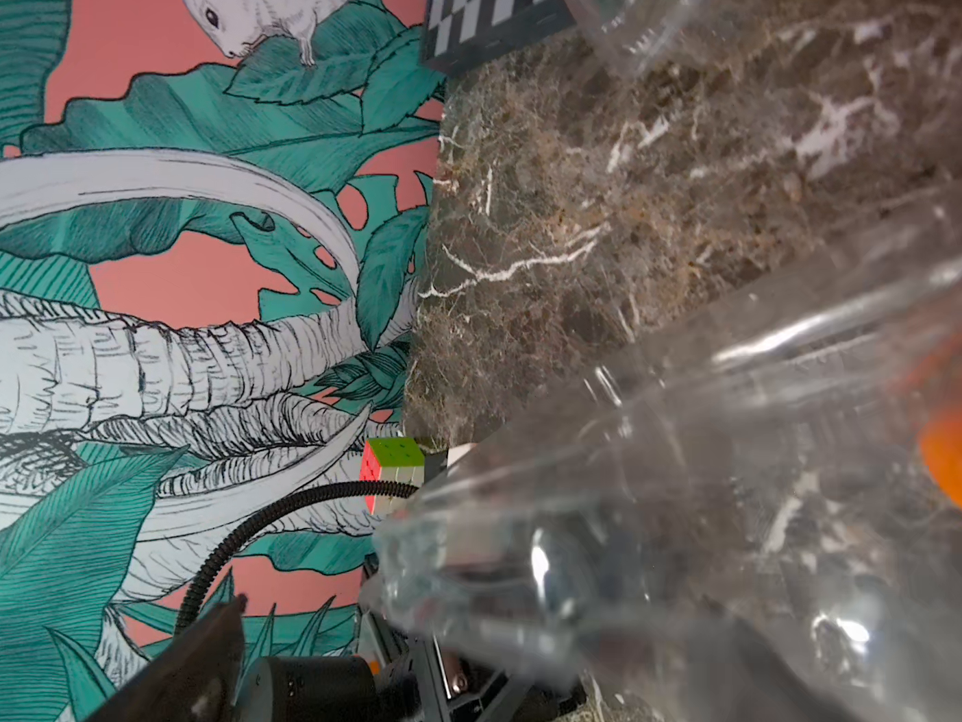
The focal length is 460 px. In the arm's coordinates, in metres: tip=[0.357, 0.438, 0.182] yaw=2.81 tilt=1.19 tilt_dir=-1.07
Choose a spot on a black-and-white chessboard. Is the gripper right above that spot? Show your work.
Black-and-white chessboard: pixel (493, 5)
Spot straight below the gripper: (852, 559)
Offset right in the image: about -0.152 m
Offset up in the image: about 0.350 m
Image right, in the arm's axes = (cos(yaw), sin(yaw)) = (cos(2.81), sin(2.81)) = (-0.946, 0.326)
Image up, in the arm's axes = (-sin(yaw), cos(yaw)) = (-0.326, -0.946)
Move = offset right * image right + offset up * image up = -0.152 * (-0.946, 0.326) + 0.350 * (-0.326, -0.946) = (0.030, -0.381) m
Target = tip + move = (0.357, 0.438) + (0.030, -0.381) = (0.387, 0.057) m
Length of the move = sqrt(0.030^2 + (-0.381)^2) = 0.382 m
Lined up (within 0.02 m)? 0.382 >= 0.02, so no
